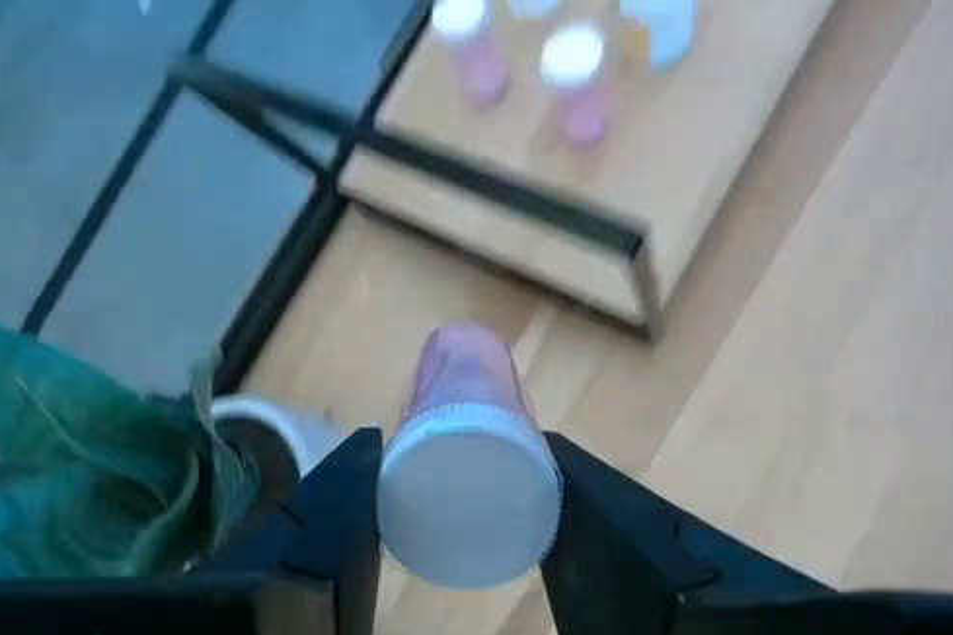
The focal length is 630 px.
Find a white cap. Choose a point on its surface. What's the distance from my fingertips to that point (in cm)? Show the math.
Where the fingertips would meet: pixel (465, 467), depth ≈ 11.0 cm
White cap: pixel (468, 493), depth ≈ 8.5 cm
Ahead = object depth - fingertip depth = 8.5 - 11.0 = -2.5 cm
Right of the fingertips ≈ -0.2 cm
Down from the fingertips ≈ -0.1 cm
Straight-line distance = sqrt(ahead^2 + right^2 + down^2) = sqrt((-2.5)^2 + (-0.2)^2 + (-0.1)^2) = 2.5 cm
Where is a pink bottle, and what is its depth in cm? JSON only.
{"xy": [482, 88], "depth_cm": 34.5}
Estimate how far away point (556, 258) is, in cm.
32.4
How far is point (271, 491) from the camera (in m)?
0.32
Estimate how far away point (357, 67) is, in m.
1.56
